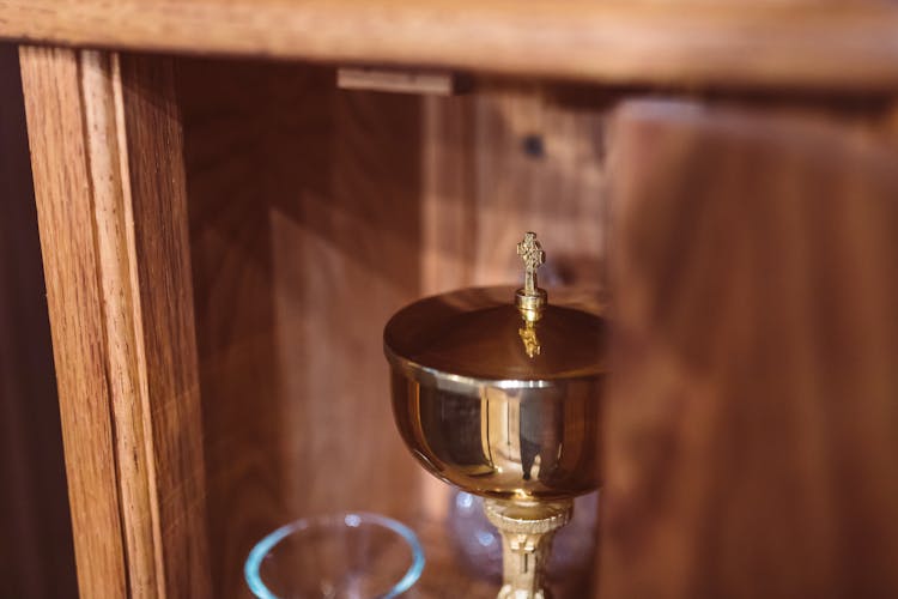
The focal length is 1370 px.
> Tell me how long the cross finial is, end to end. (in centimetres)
2.9 centimeters
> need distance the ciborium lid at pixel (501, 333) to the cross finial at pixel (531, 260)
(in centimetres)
4.0 centimeters
